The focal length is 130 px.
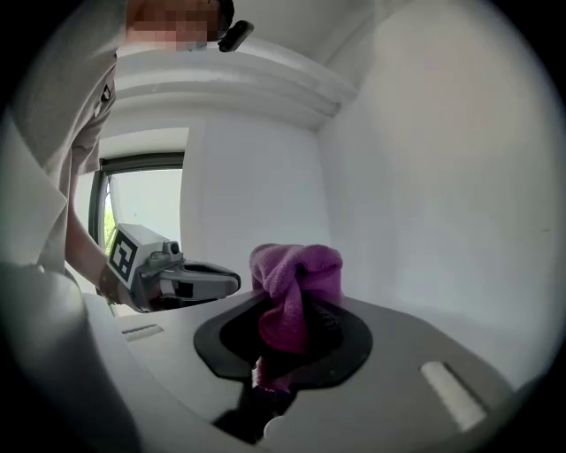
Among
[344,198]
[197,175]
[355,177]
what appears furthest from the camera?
[344,198]

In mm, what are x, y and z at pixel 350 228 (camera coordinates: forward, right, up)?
(892, 472, -38)

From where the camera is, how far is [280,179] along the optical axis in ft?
3.031

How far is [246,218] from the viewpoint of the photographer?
0.790m

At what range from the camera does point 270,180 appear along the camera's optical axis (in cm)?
88.4

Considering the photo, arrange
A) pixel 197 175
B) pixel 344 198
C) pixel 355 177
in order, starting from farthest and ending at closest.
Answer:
1. pixel 344 198
2. pixel 355 177
3. pixel 197 175

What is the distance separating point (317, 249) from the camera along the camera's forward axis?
9.9 cm

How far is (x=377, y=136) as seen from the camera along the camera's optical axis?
631 mm

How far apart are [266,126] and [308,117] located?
1.276 feet

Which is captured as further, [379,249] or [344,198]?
[344,198]

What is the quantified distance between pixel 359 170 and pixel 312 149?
0.506 m

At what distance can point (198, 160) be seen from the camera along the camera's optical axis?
0.672 metres

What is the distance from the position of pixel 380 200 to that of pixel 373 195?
58 mm

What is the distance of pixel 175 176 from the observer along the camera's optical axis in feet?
2.988

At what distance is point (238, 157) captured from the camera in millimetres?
789

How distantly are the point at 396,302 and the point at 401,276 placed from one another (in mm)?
161

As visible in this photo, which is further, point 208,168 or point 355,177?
point 355,177

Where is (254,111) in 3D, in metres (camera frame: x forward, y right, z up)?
(0.847, -0.234, 0.868)

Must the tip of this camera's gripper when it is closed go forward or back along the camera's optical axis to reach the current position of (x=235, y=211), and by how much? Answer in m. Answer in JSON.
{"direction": "forward", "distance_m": 0.657}

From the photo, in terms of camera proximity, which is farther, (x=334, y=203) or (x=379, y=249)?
(x=334, y=203)

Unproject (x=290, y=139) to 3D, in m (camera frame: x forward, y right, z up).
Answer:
(0.999, 0.051, 0.697)

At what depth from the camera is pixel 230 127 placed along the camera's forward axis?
77.0 centimetres

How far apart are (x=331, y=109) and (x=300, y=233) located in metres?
1.043

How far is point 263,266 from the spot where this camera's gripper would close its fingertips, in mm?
20

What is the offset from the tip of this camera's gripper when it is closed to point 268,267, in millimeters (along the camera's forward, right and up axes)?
(0, -6, 17)

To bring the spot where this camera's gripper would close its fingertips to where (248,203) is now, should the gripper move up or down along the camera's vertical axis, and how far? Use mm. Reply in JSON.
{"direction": "up", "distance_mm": 179}

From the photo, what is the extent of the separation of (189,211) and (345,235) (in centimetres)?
102.8
